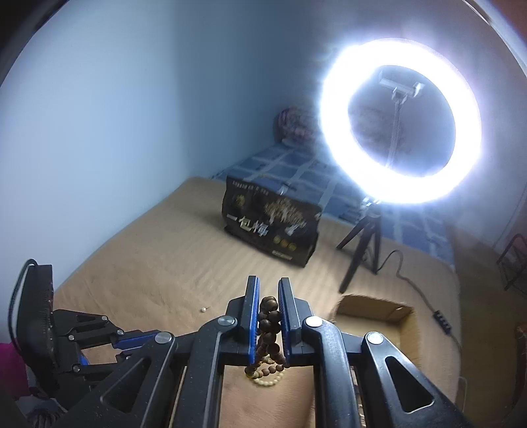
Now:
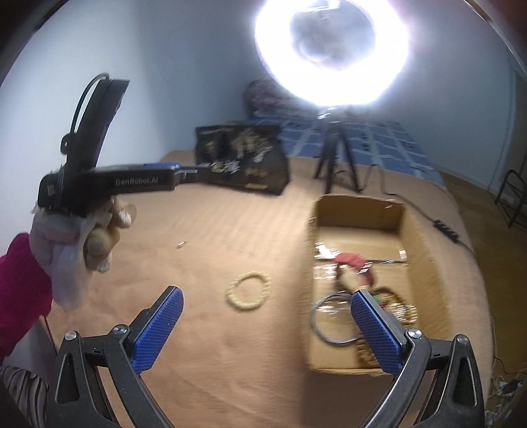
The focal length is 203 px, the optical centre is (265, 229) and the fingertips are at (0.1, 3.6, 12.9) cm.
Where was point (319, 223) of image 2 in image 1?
[337, 312]
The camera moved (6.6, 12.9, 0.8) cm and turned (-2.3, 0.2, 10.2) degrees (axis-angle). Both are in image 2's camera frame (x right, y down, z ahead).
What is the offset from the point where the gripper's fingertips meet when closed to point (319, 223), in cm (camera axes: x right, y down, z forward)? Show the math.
Match in image 1: (337, 312)
Lens distortion: too large to triangulate
Depth ≈ 34.9 cm
Right of the camera ≈ 9.6 cm
Down from the camera ≈ -0.9 cm
Offset = (right, down, depth) - fingertips = (9.6, -0.9, 34.9) - (0.1, 3.6, 12.9) = (9.5, -4.5, 22.0) cm
Between the fingers? no
